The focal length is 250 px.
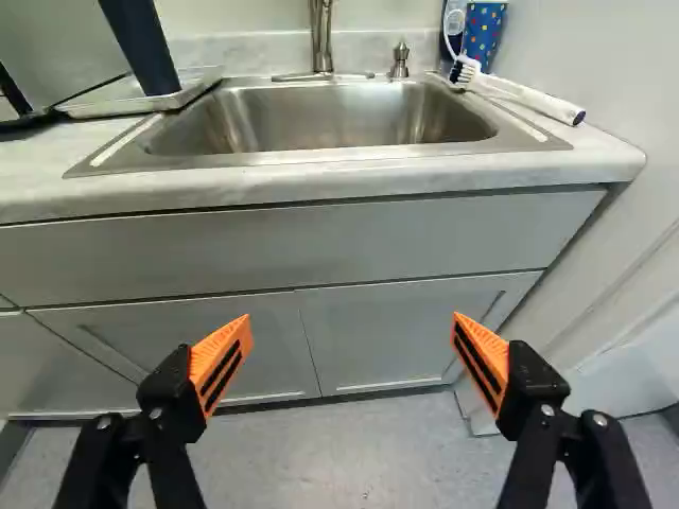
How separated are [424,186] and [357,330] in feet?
1.136

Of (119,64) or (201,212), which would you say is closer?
(201,212)

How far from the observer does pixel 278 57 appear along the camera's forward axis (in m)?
0.661

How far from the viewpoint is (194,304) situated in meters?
0.431

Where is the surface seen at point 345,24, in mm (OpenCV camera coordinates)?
(-9, -623, 645)

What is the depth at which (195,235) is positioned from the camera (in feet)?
1.076

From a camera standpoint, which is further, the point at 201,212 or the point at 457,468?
the point at 457,468

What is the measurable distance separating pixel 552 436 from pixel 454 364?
28.62 inches

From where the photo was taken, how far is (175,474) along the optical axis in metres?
0.084

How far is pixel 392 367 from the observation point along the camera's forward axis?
71.8 centimetres

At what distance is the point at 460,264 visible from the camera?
0.421m

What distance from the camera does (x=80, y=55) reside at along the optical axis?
1.419ft

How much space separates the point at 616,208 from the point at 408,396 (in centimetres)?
81.1

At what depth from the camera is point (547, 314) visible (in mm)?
480

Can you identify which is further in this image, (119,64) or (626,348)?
(119,64)

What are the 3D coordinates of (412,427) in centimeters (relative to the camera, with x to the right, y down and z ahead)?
(21.2, 54.5, 84.7)

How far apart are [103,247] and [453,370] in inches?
33.83

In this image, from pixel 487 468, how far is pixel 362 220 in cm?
91.0

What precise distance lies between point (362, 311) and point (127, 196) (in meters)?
0.385

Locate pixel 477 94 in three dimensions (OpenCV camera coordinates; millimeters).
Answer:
(257, -341, 500)

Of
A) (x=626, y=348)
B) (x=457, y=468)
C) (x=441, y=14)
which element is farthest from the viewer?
(x=457, y=468)

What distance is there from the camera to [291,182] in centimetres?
29.0

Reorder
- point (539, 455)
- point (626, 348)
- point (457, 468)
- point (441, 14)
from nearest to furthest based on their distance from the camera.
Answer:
point (539, 455), point (626, 348), point (441, 14), point (457, 468)
